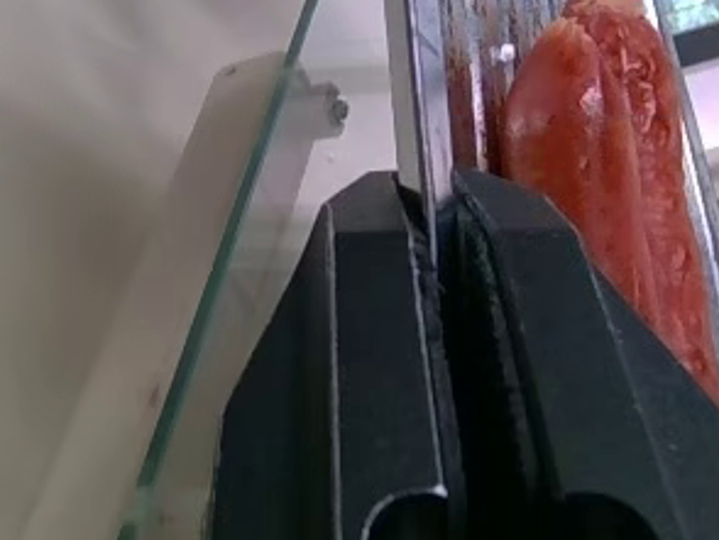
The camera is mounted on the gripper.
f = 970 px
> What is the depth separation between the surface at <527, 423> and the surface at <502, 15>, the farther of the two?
0.077 m.
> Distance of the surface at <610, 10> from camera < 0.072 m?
No.
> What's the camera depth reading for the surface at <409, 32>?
0.102 m.
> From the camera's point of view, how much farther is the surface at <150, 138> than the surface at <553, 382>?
0.192 m.
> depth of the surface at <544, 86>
0.121 m.
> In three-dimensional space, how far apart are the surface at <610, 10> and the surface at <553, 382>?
0.084 m.
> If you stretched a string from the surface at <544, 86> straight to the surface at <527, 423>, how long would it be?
0.066 m.
